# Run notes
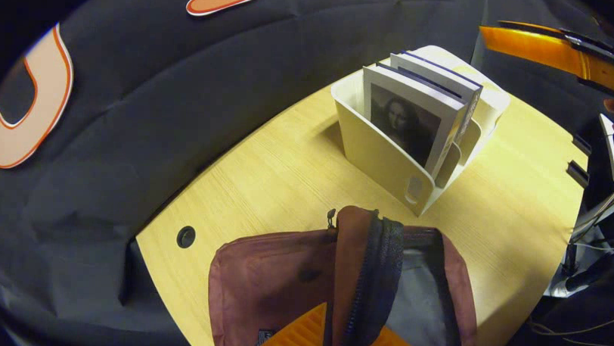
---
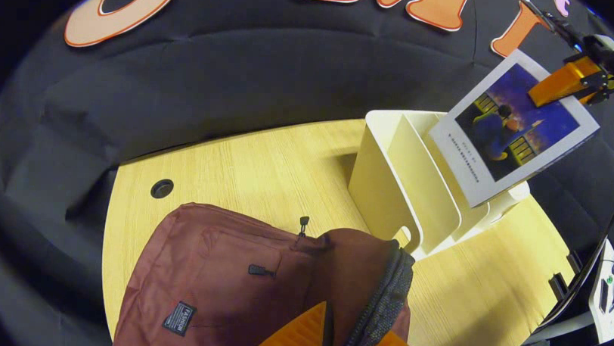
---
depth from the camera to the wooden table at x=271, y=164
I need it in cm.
roughly 51.9 cm
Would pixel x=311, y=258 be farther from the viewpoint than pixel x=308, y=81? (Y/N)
N
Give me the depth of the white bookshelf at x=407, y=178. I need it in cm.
roughly 42.4 cm
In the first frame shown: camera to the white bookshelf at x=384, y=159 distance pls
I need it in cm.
roughly 36.7 cm
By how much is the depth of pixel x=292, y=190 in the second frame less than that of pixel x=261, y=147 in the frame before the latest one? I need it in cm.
9.8 cm
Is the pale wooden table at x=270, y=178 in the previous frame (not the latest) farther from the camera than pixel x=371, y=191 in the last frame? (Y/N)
Y
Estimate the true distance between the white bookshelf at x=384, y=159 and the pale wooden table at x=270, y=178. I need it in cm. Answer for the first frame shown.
roughly 24.9 cm
